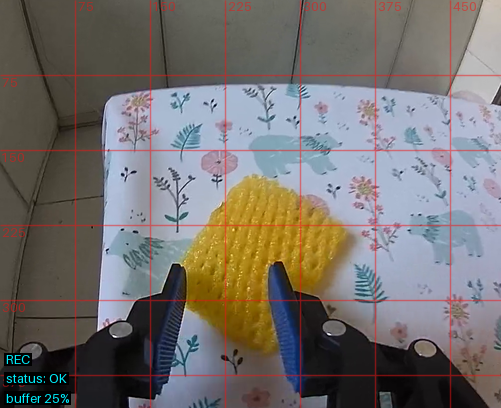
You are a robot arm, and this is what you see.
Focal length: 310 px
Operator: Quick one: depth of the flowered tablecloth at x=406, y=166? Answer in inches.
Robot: 7.9 in.
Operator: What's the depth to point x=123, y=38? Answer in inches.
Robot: 27.2 in.
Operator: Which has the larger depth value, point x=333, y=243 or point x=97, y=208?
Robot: Point x=97, y=208.
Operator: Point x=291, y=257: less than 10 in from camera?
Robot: Yep.
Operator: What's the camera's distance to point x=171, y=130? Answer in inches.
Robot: 7.8 in.
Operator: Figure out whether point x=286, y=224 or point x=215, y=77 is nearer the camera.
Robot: Point x=286, y=224.
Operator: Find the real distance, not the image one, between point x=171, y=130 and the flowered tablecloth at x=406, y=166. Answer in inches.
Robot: 6.6 in.
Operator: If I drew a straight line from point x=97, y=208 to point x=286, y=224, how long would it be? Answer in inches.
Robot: 27.4 in.
